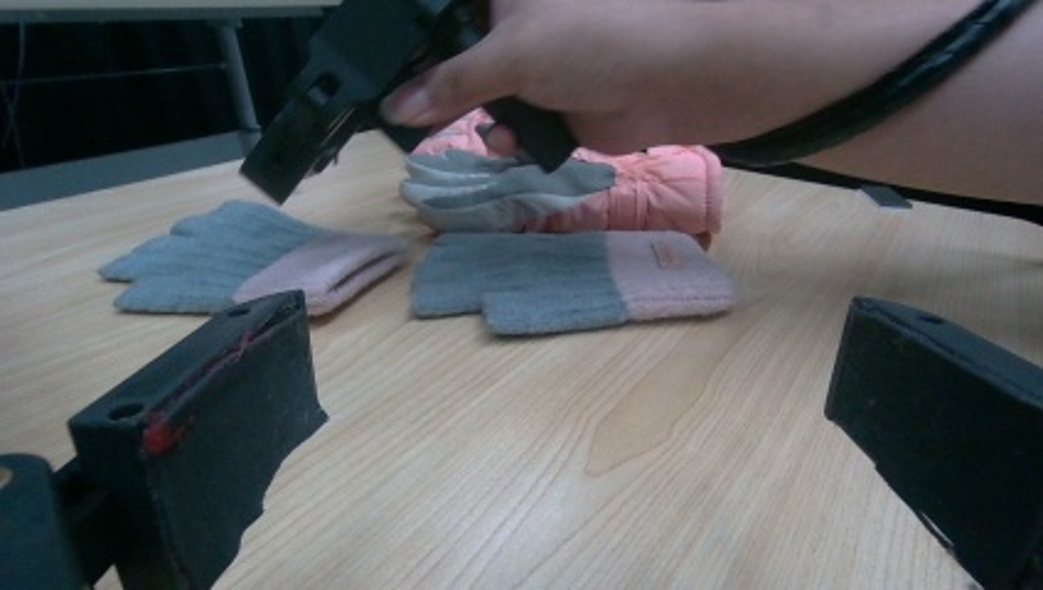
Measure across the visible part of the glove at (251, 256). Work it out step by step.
True span: about 16.3 cm
Endpoints: (121, 255), (402, 259)
Apparent span = sqrt((402 - 121)^2 + (259 - 255)^2) = 281 px
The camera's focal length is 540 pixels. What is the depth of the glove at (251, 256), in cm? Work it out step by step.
Depth = focal length * true span / apparent span = 540 * 16.3 / 281 = 31.3 cm
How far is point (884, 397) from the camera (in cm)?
8.0
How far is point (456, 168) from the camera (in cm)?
38.1
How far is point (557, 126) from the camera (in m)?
0.246
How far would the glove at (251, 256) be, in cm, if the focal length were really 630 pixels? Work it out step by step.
Depth = focal length * true span / apparent span = 630 * 16.3 / 281 = 36.5 cm
